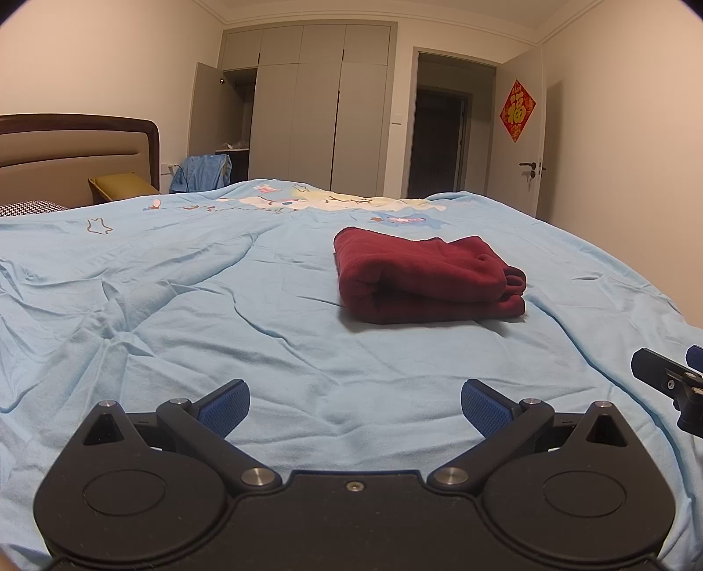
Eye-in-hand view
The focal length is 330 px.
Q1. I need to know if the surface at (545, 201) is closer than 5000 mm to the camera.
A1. Yes

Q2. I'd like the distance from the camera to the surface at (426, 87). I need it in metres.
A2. Approximately 3.48 m

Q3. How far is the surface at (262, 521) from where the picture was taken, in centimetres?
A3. Approximately 5 cm

